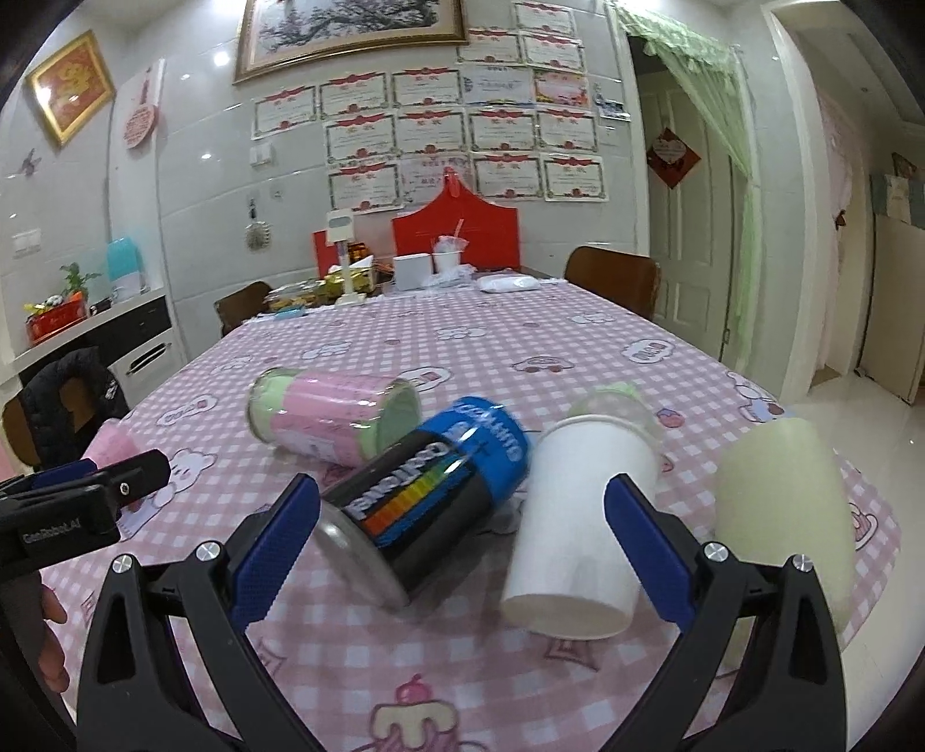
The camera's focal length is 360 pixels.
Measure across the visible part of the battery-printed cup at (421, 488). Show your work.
Physical span ≈ 5.4 cm
Opposite edges: (383, 452), (468, 534)
Span in the image = √((468 - 383)² + (534 - 452)²) = 118 px
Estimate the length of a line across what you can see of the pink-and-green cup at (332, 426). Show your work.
Physical span ≈ 6.6 cm
Opposite edges: (330, 465), (337, 372)
Span in the image = √((337 - 330)² + (465 - 372)²) = 93 px
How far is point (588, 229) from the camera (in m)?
1.309
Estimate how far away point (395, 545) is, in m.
0.125
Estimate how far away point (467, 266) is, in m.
0.858
